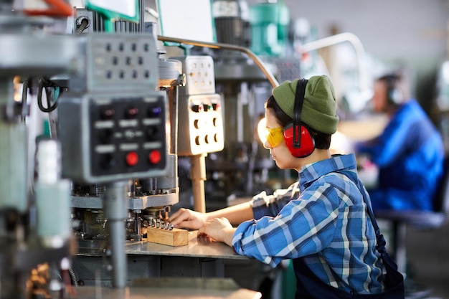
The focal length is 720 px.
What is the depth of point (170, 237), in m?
2.172
